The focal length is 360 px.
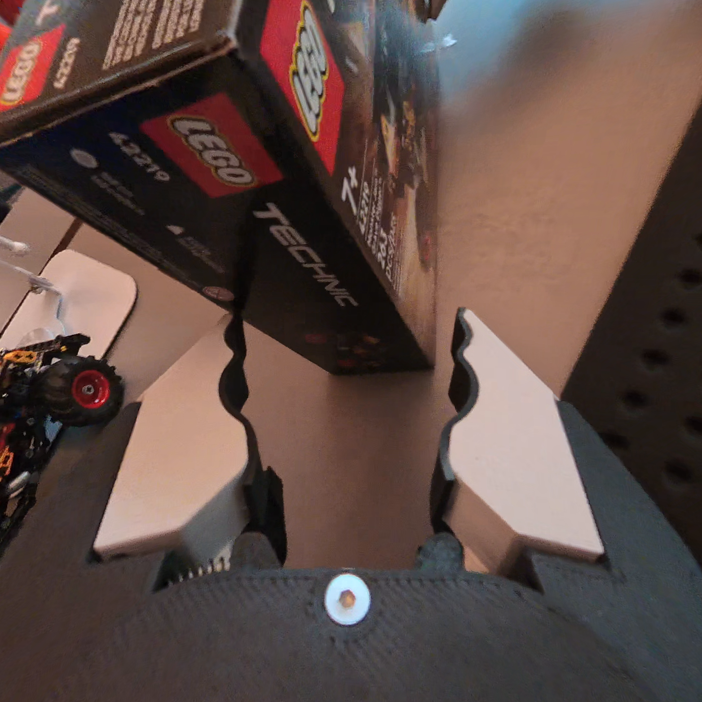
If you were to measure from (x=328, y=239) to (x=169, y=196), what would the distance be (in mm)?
39

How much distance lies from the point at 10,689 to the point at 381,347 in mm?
155

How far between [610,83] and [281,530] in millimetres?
354

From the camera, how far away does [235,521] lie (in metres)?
0.07

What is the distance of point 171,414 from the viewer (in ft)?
0.28

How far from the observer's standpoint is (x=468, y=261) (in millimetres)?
233

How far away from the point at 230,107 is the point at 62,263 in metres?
0.45

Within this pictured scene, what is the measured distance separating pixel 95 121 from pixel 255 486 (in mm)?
74

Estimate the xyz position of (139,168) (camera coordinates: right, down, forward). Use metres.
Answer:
(-0.044, -0.038, 0.074)

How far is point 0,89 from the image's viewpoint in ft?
0.23

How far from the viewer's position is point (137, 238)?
9.7 centimetres

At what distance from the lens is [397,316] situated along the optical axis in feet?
0.48

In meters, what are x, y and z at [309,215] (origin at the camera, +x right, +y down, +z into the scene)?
(-0.010, -0.033, 0.089)

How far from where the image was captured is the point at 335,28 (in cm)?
9.0

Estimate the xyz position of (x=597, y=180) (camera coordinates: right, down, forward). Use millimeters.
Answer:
(149, -103, 218)

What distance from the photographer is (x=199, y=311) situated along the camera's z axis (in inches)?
12.06

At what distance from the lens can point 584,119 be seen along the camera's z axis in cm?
23.3

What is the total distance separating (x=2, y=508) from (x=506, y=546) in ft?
1.08
